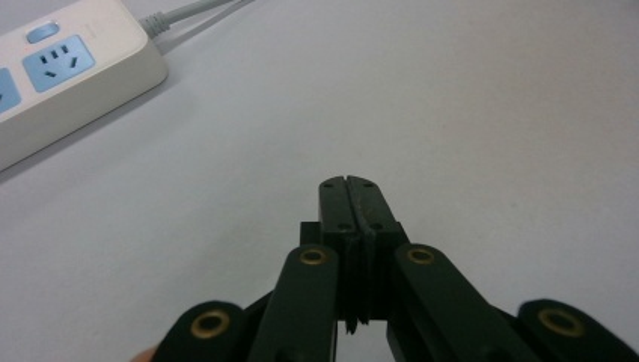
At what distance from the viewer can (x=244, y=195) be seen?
176mm

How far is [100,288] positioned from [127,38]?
143 mm

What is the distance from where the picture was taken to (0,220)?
175 millimetres

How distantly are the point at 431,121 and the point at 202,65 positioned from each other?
15.4 cm

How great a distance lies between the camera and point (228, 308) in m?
0.060

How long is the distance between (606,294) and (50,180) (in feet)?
0.954

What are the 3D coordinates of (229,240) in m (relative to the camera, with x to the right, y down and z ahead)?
(-0.045, 0.030, 0.165)

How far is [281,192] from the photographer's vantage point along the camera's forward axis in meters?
0.176

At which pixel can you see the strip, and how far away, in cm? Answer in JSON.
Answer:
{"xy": [44, 83], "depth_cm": 18.0}

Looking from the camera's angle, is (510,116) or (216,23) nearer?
(510,116)

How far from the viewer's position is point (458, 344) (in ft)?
0.161

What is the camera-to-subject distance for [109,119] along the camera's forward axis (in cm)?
20.3

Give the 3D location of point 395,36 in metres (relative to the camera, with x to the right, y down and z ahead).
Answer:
(0.053, -0.100, 0.226)

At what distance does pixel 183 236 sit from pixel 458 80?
0.187 meters

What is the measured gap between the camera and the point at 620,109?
19.1 cm

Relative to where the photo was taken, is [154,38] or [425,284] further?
[154,38]

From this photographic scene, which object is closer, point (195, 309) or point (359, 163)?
point (195, 309)

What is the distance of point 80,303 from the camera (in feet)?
0.505
